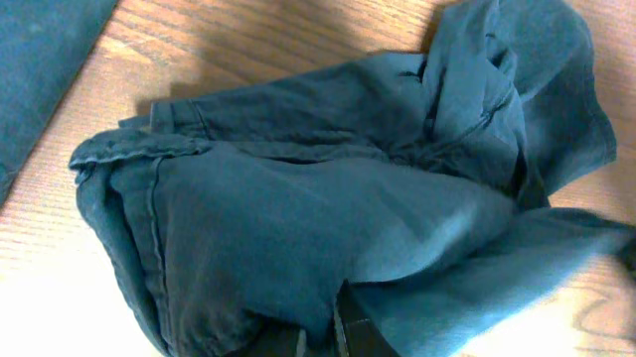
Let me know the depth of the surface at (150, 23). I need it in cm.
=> Approximately 25.1 cm
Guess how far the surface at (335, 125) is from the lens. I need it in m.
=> Approximately 0.288 m
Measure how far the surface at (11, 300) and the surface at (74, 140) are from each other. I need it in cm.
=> Approximately 13.5 cm
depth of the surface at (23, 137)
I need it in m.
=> Approximately 0.216 m
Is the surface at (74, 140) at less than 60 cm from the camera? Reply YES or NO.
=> YES
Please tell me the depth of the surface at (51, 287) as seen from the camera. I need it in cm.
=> Approximately 25.6 cm
